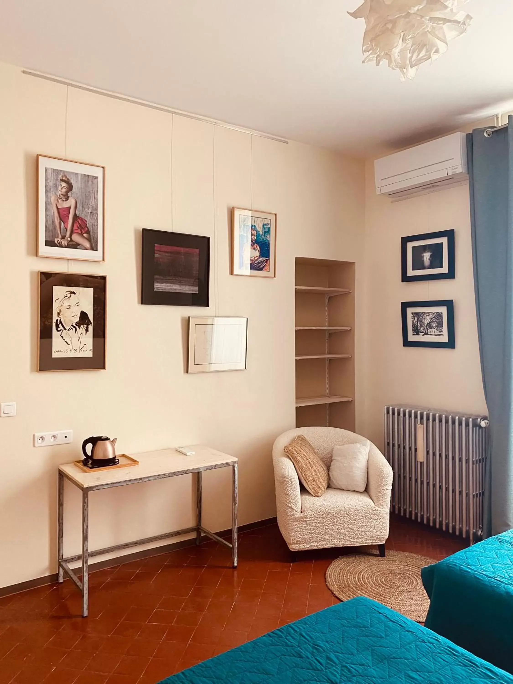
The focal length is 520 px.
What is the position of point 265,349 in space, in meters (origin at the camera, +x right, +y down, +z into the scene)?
(0.07, 0.06, 4.14)

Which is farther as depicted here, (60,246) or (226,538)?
(226,538)

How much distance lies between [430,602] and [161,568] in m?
1.84

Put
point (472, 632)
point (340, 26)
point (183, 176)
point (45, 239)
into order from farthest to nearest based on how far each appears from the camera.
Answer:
point (183, 176)
point (45, 239)
point (340, 26)
point (472, 632)

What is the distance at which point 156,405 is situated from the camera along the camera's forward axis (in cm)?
359

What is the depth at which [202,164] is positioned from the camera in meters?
3.77

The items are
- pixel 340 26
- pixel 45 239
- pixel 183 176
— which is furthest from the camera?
pixel 183 176

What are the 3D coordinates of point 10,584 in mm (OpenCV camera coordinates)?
(-1433, 1413, 3023)

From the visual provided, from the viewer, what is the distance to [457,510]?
3777mm

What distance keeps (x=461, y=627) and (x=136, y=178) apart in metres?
3.08

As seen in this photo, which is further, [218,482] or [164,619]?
[218,482]

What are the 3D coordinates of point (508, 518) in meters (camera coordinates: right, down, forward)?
(1.71, 1.20, 3.53)

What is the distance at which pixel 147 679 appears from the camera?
2273 mm

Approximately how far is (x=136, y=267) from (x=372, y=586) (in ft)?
8.20

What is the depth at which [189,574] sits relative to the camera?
10.8 ft

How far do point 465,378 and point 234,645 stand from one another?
2.53 meters

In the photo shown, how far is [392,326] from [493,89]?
1.93 meters

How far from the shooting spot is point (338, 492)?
3.63 metres

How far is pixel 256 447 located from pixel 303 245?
1700 millimetres

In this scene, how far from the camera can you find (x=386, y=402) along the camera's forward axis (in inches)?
181

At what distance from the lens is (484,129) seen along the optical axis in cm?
363

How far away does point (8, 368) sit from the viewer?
303 centimetres
